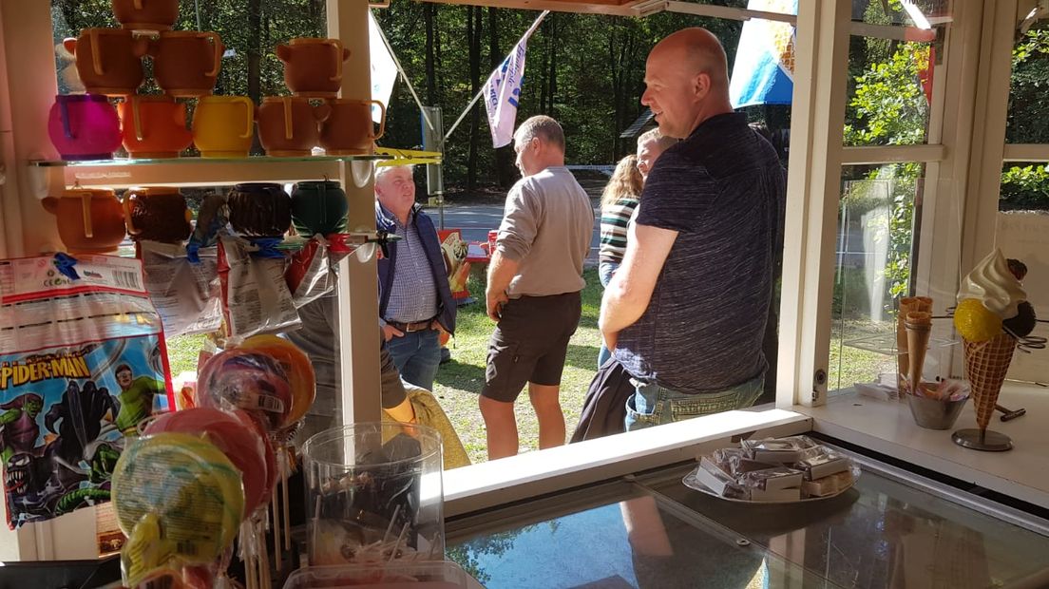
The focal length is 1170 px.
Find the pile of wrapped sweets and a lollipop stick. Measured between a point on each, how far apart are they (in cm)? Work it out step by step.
Pile of wrapped sweets: pixel (776, 469), depth ~ 161.1 cm
Lollipop stick: pixel (285, 500), depth ~ 124.0 cm
Offset across the image ~ 60.2 cm
Depth offset = 161.1 - 124.0 = 37.1 cm
Distance = sqrt(offset across the image**2 + depth offset**2) = sqrt(60.2**2 + 37.1**2) = 70.7 cm
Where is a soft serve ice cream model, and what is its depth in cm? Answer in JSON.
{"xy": [991, 337], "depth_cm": 172.8}
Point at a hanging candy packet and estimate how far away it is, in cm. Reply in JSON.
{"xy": [254, 288], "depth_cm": 127.3}
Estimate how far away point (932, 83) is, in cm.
216.1
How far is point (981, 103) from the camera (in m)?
2.172
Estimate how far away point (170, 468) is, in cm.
93.6
